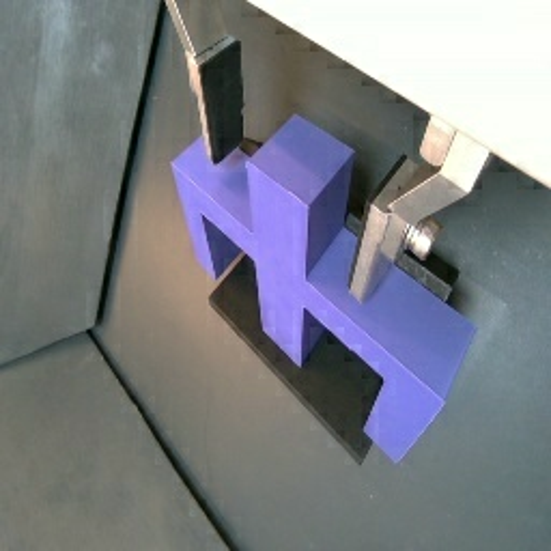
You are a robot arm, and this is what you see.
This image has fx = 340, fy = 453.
Query: Could you check if the spot at pixel (517, 472) is closer to the camera than 0.4 metres? Answer yes or no.
Result: Yes.
Query: Could you check if the spot at pixel (244, 425) is closer to the camera than 0.66 metres? Answer yes or no.
Result: Yes.
Query: Could you check if the spot at pixel (95, 293) is closer to the camera than 0.2 metres? Answer yes or no.
Result: No.
Query: Could you check if the spot at pixel (328, 80) is closer to the camera than 0.3 metres? Answer yes or no.
Result: Yes.
Query: Could you check if the spot at pixel (336, 364) is closer to the camera than 0.09 metres? Answer yes or no.
Result: No.
